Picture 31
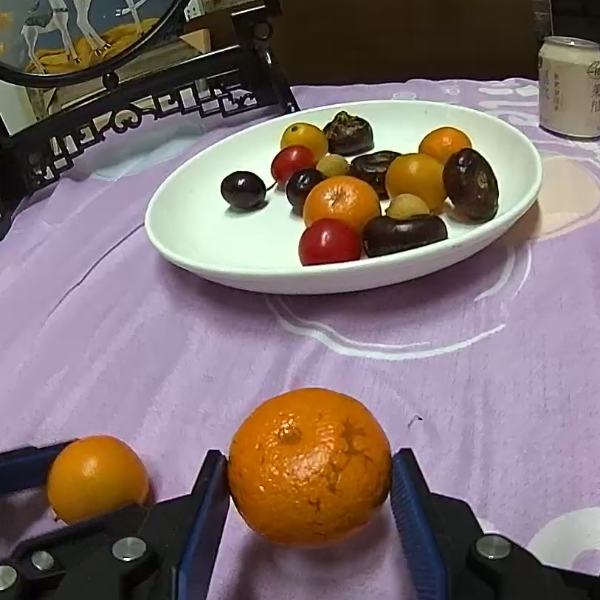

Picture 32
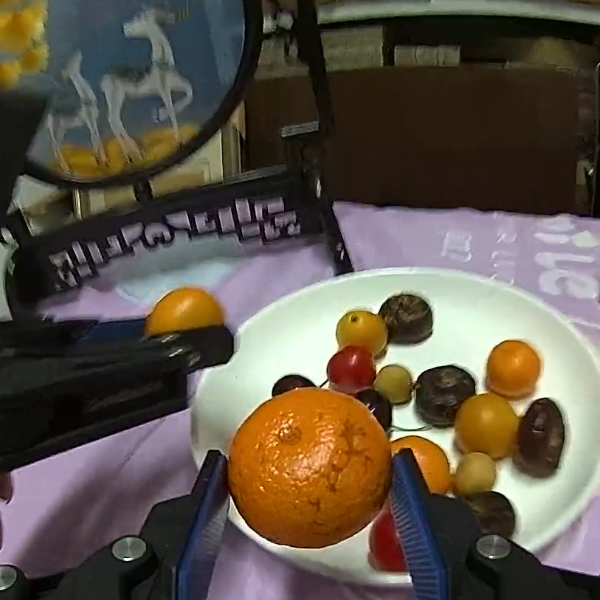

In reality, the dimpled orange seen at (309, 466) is 4.2 cm wide.
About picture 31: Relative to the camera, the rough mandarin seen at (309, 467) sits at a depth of 10.7 cm.
